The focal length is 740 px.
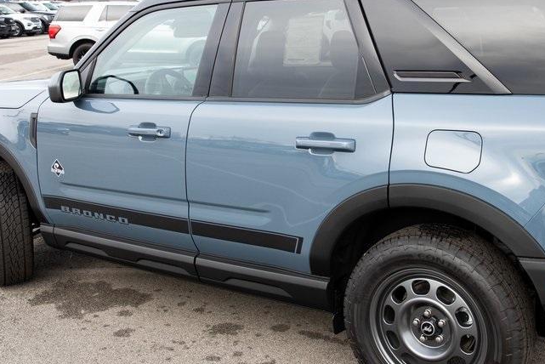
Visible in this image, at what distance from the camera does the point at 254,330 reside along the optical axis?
387 centimetres

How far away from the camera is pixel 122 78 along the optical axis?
3981 mm

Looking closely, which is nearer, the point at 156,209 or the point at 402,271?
the point at 402,271

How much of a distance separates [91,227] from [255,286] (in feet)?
3.63

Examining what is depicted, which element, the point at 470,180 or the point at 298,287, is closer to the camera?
the point at 470,180

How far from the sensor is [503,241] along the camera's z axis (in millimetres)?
2699

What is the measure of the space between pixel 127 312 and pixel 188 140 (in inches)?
46.9

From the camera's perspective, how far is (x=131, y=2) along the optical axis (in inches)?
741

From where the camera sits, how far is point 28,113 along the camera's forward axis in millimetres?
4219

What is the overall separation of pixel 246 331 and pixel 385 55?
1.66 m

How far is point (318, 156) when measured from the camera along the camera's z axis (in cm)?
308

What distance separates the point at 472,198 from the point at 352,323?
0.78 m

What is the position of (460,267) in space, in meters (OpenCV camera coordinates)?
(0.71, 0.32, 2.78)

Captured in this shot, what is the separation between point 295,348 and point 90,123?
61.5 inches

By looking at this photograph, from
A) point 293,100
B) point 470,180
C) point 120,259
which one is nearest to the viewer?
point 470,180

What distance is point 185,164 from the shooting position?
3.51 m

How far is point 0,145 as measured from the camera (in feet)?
14.2

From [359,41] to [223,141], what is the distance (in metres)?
0.78

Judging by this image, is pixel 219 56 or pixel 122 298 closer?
pixel 219 56

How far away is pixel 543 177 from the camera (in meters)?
2.60

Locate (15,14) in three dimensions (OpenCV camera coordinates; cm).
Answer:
(-1319, -865, 3821)

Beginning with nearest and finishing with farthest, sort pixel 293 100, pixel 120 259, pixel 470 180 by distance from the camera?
pixel 470 180 < pixel 293 100 < pixel 120 259

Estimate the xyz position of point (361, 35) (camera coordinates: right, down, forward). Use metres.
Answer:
(0.38, -0.62, 3.09)
